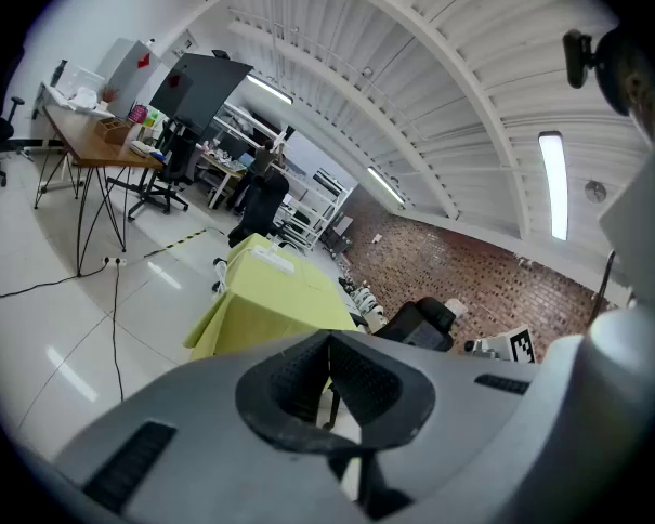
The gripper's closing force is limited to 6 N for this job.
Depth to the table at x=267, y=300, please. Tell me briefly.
I'd estimate 0.53 meters.
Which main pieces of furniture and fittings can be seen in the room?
Desks, office chairs, white shelving, ceiling lights
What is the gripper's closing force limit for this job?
6 N
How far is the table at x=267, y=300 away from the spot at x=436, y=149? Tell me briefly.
Best guess: 2.85 meters.
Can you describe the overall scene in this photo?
A wide fisheye view shows an indoor workspace with a glossy tiled floor, a brick wall and a white ribbed ceiling. There are desks, office chairs, shelving and something draped in a yellow-green cloth. Grey and black parts of the equipment carrying the camera fill the foreground.
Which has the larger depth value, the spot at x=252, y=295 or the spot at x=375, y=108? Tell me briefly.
The farther one is the spot at x=375, y=108.
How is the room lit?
It is brightly lit by long white ceiling lights, which leave reflections on the shiny floor.
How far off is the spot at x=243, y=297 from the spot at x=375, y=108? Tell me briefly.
2.89 meters or so.
